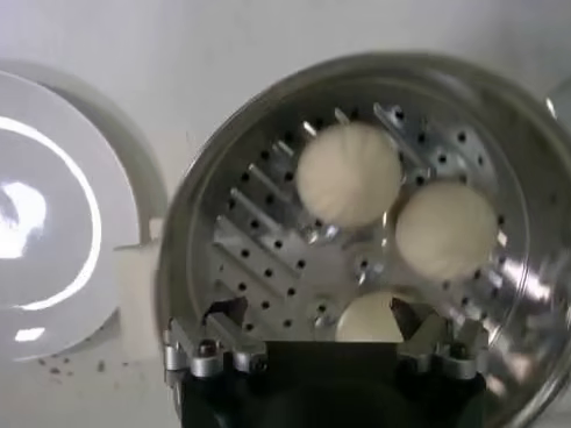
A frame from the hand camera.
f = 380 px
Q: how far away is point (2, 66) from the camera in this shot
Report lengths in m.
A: 0.407 meters
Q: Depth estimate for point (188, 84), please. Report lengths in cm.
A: 41.6 centimeters
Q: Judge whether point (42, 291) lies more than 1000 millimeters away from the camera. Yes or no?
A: No
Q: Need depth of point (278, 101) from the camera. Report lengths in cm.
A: 23.3 centimeters
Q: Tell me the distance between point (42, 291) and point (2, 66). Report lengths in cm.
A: 24.8 centimeters
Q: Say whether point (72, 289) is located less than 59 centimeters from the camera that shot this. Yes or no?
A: Yes
